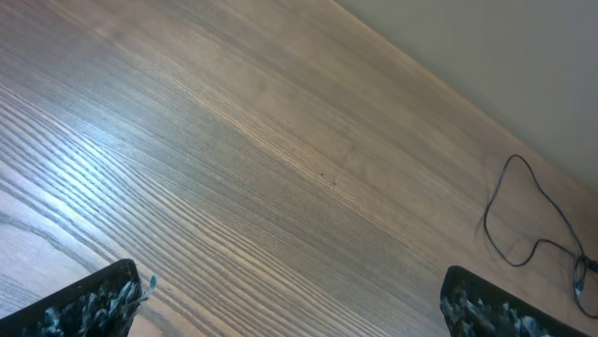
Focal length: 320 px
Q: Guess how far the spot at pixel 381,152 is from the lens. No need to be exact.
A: 53 centimeters
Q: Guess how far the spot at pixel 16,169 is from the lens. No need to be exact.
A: 33 centimeters
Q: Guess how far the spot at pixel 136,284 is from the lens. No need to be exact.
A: 9 centimeters
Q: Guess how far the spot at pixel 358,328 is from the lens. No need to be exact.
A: 40 centimeters
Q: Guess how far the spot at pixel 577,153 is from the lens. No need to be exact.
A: 69 centimeters
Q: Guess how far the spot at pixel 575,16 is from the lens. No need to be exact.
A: 51 centimeters
